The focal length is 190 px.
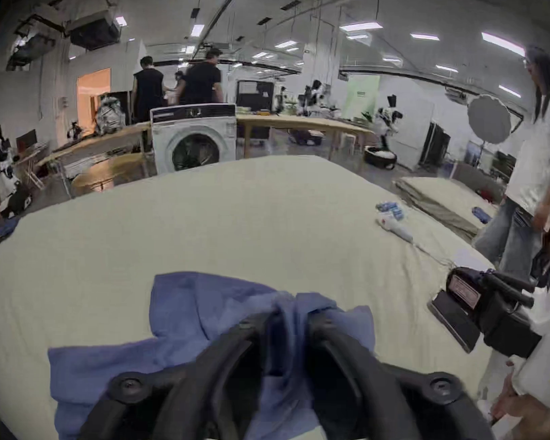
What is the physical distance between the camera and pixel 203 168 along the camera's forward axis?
81.2 centimetres

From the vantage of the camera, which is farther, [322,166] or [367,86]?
[367,86]

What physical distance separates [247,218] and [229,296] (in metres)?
0.249

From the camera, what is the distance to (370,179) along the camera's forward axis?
2.793 m

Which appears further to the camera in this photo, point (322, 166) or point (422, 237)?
point (322, 166)

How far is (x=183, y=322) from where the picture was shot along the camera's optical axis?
24.8 cm

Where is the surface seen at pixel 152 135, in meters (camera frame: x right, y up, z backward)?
(-0.777, 0.543, -0.994)

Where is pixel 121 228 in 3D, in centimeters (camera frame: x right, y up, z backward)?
(-41.8, -1.9, -41.7)

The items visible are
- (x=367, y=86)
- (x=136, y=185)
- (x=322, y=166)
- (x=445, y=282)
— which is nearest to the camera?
(x=445, y=282)

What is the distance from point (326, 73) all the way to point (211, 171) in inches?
265.59

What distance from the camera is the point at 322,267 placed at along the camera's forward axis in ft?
1.266

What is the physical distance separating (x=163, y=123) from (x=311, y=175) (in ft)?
3.187

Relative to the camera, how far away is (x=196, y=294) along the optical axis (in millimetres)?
287

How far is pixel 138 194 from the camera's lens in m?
0.583

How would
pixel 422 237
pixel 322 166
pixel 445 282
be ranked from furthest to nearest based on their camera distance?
pixel 322 166 > pixel 422 237 > pixel 445 282

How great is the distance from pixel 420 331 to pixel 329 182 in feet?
2.122

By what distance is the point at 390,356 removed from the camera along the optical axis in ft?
0.735

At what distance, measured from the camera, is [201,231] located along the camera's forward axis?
0.446 metres

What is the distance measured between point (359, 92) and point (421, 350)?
554.6 cm

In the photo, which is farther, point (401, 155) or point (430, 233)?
point (401, 155)

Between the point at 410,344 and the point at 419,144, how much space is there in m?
4.879

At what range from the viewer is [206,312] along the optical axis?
26.3 cm

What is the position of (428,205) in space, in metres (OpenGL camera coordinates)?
(1.209, 0.124, -1.202)
